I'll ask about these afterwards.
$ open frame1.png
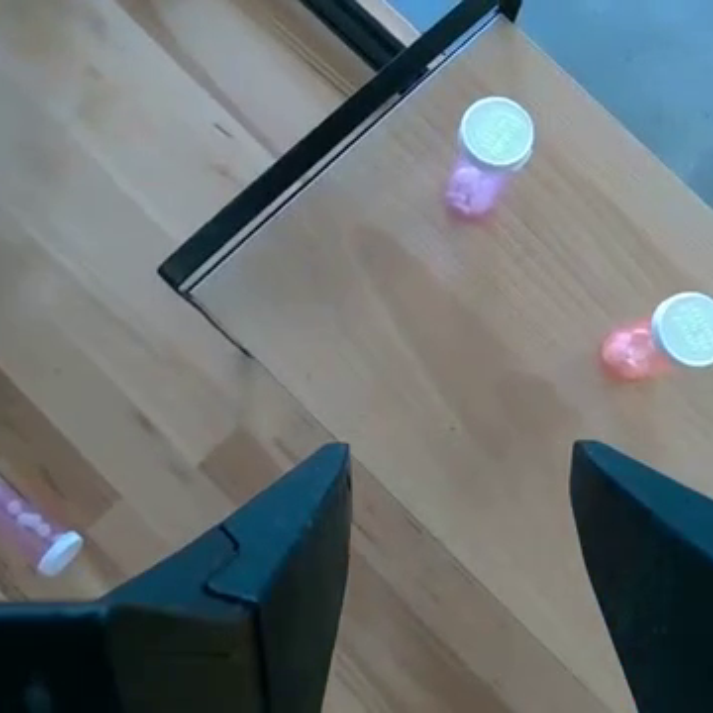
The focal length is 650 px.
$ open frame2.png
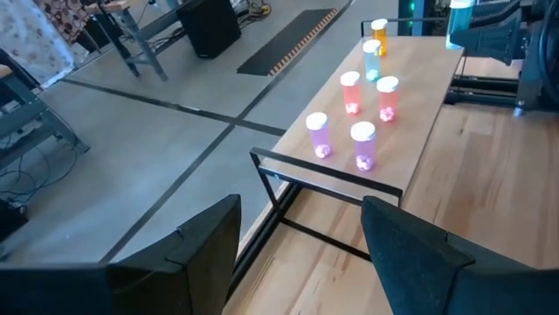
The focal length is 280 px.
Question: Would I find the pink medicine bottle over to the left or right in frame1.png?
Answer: Right.

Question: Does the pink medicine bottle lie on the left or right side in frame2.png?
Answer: Right.

